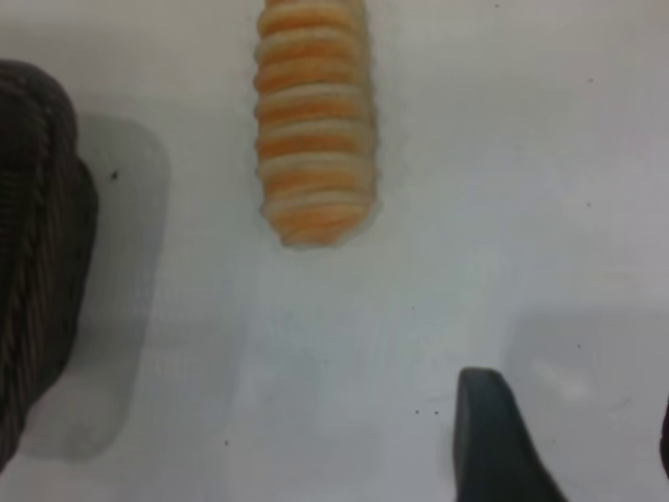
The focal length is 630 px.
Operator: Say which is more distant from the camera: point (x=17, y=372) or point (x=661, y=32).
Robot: point (x=661, y=32)
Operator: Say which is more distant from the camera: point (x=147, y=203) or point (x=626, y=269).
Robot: point (x=147, y=203)
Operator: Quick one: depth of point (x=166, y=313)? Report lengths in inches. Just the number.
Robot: 14.3
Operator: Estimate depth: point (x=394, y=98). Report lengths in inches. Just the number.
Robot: 13.9
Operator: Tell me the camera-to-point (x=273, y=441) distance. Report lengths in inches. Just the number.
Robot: 13.3
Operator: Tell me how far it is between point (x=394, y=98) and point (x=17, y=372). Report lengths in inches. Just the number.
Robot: 9.1
